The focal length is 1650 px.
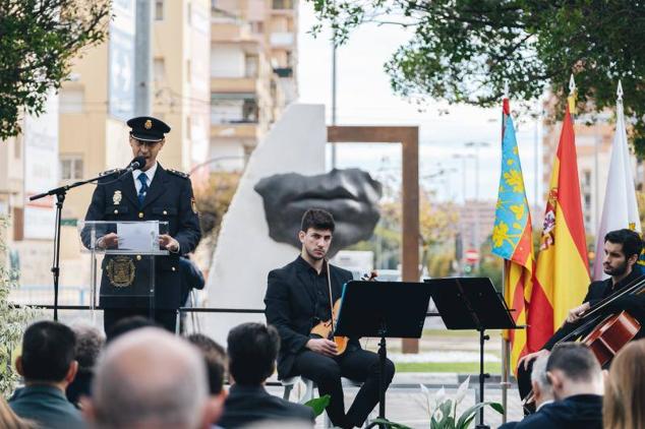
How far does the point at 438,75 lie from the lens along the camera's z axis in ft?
59.3

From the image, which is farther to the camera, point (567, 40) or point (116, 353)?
point (567, 40)

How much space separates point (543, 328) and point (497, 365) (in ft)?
37.0

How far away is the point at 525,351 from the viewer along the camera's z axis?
1339cm

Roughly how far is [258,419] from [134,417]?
118 inches

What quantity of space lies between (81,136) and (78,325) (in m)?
64.1

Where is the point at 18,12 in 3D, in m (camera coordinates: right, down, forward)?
(-2.68, -1.78, 14.58)

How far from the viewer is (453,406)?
11.3 m

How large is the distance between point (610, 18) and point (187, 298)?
5.80 m

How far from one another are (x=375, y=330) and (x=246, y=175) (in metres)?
12.5

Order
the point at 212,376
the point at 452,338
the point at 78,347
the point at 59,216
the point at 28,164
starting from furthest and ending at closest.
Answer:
the point at 28,164 → the point at 452,338 → the point at 59,216 → the point at 78,347 → the point at 212,376

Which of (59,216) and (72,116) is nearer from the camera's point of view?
(59,216)

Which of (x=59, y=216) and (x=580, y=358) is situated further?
(x=59, y=216)

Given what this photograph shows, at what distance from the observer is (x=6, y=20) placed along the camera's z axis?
14280mm

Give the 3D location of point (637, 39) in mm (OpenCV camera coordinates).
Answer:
(2699, -1505, 14152)

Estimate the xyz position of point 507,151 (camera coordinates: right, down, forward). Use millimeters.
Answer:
(1602, -543, 14320)

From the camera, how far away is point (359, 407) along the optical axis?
11205 mm

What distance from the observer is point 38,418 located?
6.21 m

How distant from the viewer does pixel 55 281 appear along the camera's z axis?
34.9ft

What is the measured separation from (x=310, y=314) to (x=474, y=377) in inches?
376

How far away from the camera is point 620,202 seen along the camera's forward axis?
1398cm

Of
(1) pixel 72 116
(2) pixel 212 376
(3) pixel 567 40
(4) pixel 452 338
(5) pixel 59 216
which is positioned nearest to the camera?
(2) pixel 212 376

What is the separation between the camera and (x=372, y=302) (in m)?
10.5
